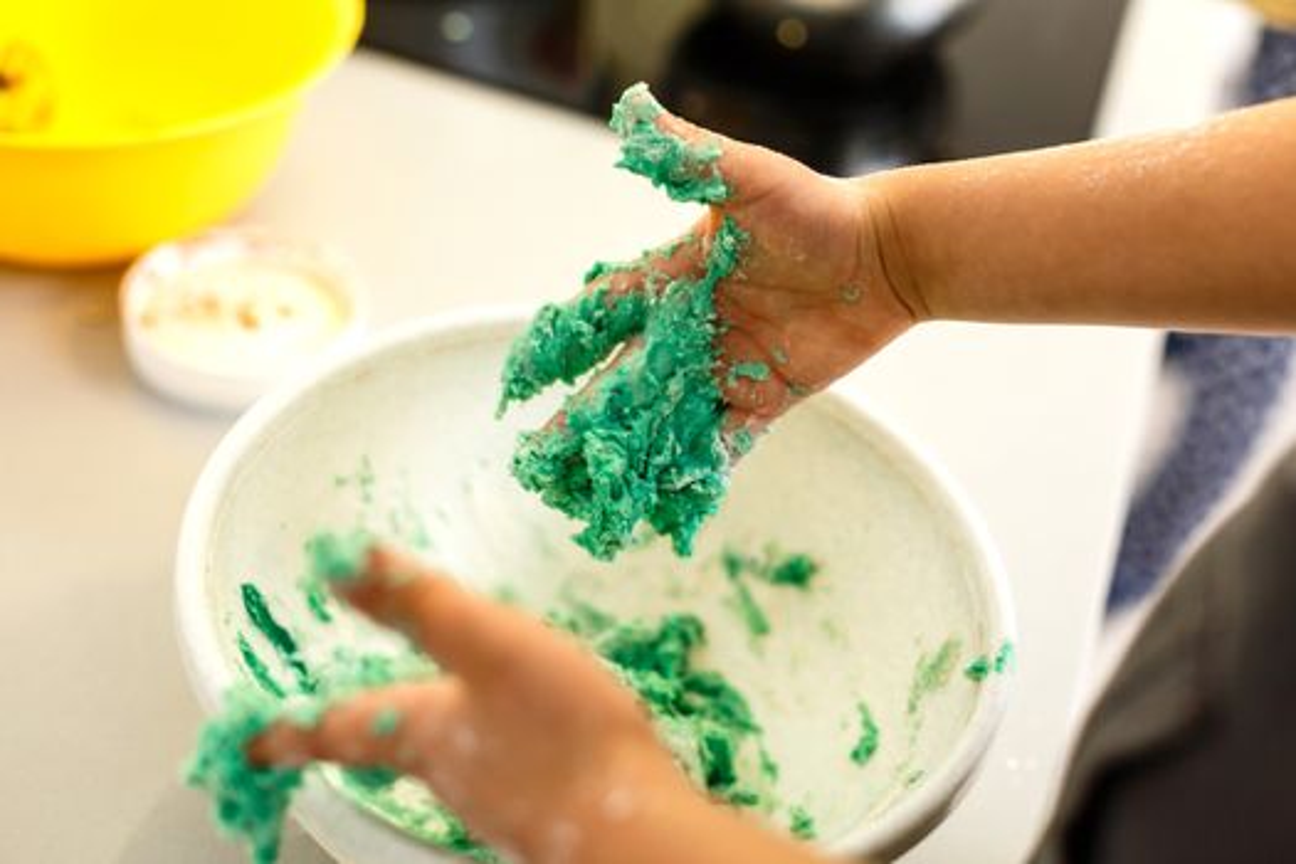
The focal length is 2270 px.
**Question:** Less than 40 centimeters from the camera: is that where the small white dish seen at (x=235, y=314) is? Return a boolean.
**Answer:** False

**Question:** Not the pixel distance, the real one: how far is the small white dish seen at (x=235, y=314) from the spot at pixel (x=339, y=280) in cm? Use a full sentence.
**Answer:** The segment joining the small white dish seen at (x=235, y=314) and the spot at pixel (x=339, y=280) has a length of 4.3 centimeters.

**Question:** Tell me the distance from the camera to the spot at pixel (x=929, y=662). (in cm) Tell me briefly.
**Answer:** The depth of the spot at pixel (x=929, y=662) is 70.0 centimeters.

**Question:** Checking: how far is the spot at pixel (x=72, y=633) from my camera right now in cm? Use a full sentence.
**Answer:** The z-distance from the camera to the spot at pixel (x=72, y=633) is 74.0 centimeters.

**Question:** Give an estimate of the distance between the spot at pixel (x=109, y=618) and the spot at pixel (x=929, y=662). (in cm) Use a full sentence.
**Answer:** The spot at pixel (x=109, y=618) and the spot at pixel (x=929, y=662) are 26.8 centimeters apart.

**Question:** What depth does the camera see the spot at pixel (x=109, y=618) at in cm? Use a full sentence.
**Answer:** The range from the camera to the spot at pixel (x=109, y=618) is 74.7 centimeters.

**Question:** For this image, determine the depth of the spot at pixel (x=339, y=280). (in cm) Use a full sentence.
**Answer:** Relative to the camera, the spot at pixel (x=339, y=280) sits at a depth of 86.2 centimeters.

